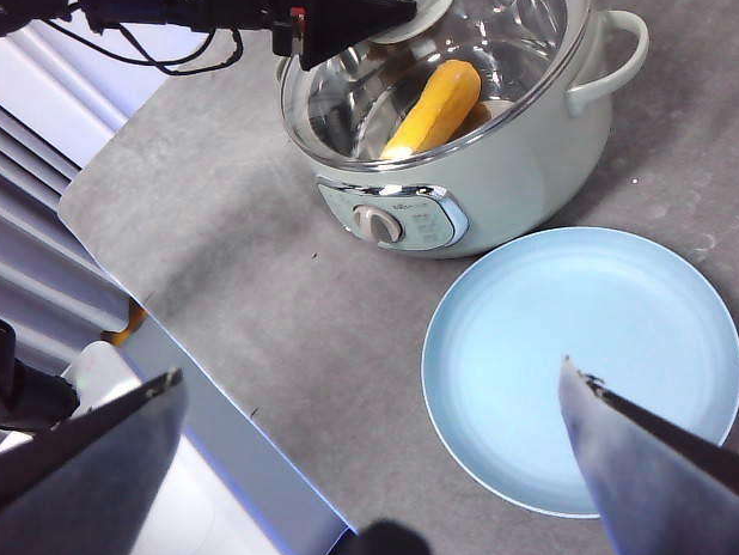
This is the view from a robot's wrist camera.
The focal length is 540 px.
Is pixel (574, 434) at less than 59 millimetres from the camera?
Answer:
No
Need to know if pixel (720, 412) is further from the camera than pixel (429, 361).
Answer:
No
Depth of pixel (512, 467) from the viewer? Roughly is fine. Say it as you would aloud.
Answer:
Three hundred fifty-five millimetres
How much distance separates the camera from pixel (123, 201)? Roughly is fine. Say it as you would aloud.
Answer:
Seven hundred twenty-two millimetres
